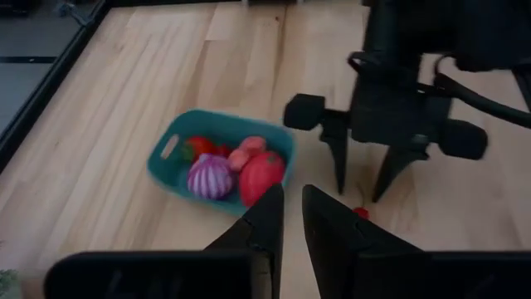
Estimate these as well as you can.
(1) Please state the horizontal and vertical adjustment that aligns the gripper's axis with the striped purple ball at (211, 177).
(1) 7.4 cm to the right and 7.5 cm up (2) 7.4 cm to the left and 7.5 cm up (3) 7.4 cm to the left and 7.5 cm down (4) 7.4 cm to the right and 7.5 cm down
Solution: 3
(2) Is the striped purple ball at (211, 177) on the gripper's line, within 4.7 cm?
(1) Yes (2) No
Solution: 2
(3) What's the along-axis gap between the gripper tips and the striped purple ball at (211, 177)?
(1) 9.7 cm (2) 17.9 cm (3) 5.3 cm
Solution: 2
